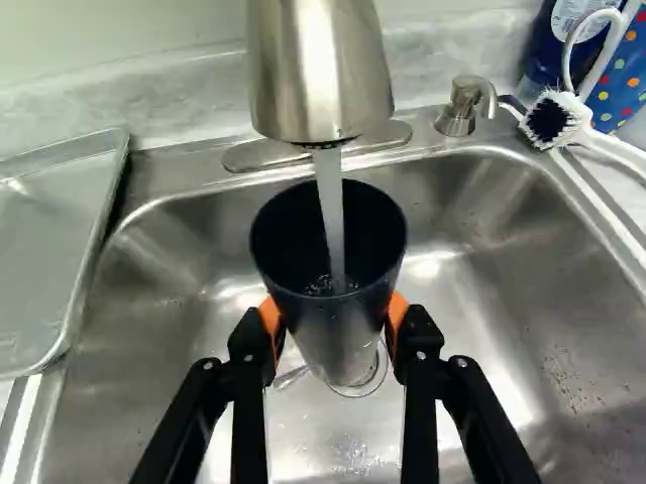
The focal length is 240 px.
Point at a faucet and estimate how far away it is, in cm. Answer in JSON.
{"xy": [319, 78], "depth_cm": 7.4}
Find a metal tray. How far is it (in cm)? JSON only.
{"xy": [57, 187], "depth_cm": 35.1}
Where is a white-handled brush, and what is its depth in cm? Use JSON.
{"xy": [557, 121], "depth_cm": 27.4}
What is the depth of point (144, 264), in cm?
30.4
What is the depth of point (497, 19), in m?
0.313
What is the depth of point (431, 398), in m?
0.102
